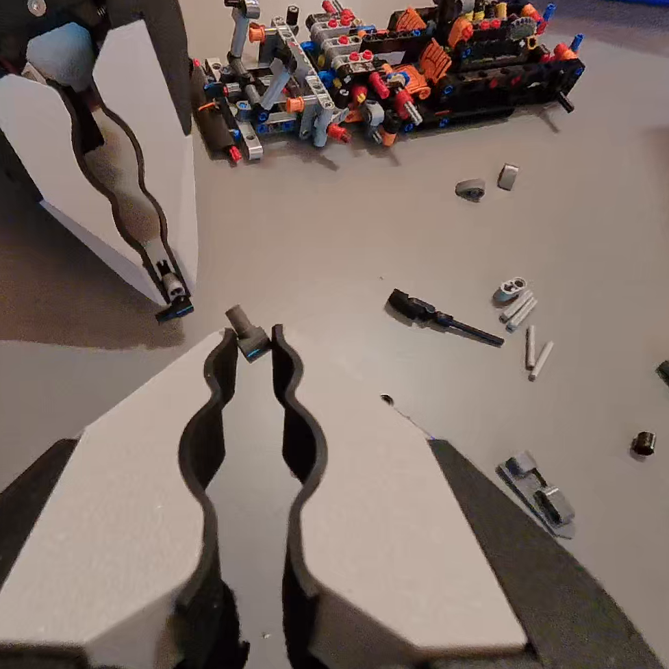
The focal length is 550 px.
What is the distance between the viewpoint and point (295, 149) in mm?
333

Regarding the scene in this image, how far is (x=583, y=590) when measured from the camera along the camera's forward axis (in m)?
0.072

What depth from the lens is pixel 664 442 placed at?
0.273 meters

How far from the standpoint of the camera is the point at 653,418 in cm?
27.9

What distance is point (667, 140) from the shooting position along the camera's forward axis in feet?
1.335

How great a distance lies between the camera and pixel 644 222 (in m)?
0.357

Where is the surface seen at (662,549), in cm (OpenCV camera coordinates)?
(13.2, 9.1, 24.3)

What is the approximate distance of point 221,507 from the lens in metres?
0.209

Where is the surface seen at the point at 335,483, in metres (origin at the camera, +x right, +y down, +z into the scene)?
(-0.001, 0.024, 0.084)

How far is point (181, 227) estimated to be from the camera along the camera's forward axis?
223 millimetres

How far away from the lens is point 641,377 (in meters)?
0.292

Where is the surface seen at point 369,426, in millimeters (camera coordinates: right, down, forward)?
(5, 17, 98)

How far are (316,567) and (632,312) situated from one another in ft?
0.956
